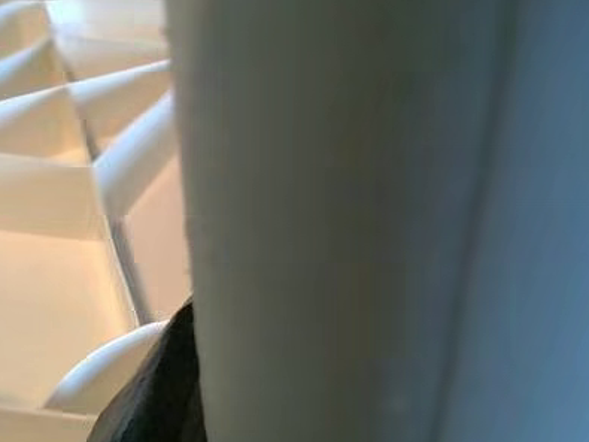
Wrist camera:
1. Compute the depth of pixel (x=518, y=5) in camera coordinates.
Close to 4cm.
2. What's the distance to pixel (x=242, y=100) from the camera position?
I'd say 5cm.
3. Tell me the distance from the camera to pixel (x=406, y=435).
Roughly 5cm from the viewpoint.
4. Give the depth of pixel (x=376, y=84) relative to the camera.
Pixel (x=376, y=84) sits about 4cm away.
5. How much distance separates the camera from pixel (x=425, y=111)?
Pixel (x=425, y=111) sits about 4cm away.
